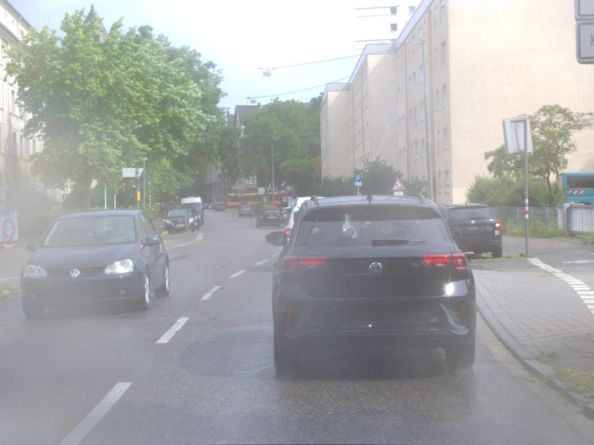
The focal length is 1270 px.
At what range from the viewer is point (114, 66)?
6052cm

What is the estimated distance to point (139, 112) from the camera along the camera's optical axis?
196 ft

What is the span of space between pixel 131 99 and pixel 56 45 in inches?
205

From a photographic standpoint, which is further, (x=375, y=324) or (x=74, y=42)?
(x=74, y=42)

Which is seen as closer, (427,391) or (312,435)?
(312,435)

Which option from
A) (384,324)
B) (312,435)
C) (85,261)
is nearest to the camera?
(312,435)

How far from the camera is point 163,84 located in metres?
60.3

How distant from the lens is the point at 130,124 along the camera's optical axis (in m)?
59.8

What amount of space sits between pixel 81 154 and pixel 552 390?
5173 cm

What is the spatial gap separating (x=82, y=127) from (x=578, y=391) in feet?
175

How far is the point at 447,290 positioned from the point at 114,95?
5075 centimetres

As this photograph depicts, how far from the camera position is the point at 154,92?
5961 centimetres

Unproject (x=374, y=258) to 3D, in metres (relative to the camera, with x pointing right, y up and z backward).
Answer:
(0.63, -0.29, -10.39)

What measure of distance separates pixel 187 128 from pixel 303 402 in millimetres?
52973

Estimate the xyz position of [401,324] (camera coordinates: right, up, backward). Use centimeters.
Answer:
(85, -82, -1028)

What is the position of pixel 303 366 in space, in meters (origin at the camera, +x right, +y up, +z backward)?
(0.05, -1.17, -10.40)

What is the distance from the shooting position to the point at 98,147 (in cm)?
5877

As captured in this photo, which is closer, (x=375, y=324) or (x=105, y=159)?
(x=375, y=324)

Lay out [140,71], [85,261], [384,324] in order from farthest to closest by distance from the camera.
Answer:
[140,71], [85,261], [384,324]

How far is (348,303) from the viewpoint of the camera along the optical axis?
10.4 meters

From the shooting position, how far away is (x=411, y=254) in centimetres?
1048

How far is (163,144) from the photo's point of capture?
61.9 metres

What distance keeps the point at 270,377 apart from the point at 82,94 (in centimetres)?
5069
